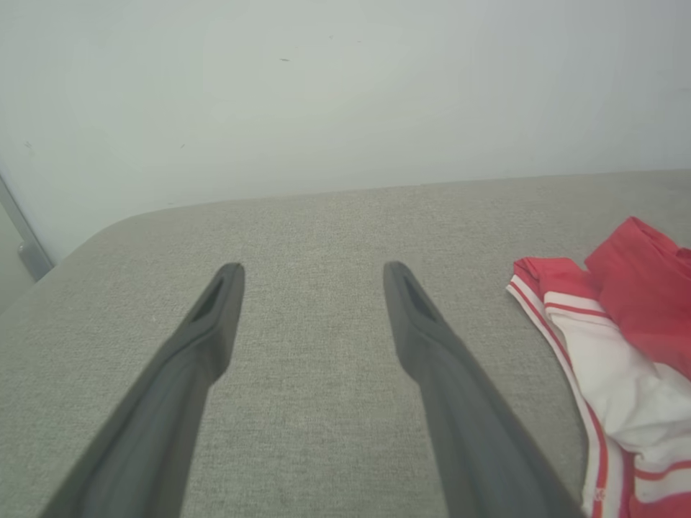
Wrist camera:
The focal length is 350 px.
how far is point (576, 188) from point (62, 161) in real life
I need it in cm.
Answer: Just about 87.7 centimetres.
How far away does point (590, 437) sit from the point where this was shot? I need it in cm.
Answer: Estimated at 18.3 centimetres.
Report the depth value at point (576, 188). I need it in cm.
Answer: Maybe 42.8 centimetres.
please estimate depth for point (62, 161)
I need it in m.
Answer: The depth is 0.652 metres.
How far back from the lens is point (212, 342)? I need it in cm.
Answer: Roughly 7.9 centimetres from the viewpoint.
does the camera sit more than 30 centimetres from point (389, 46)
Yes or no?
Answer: yes
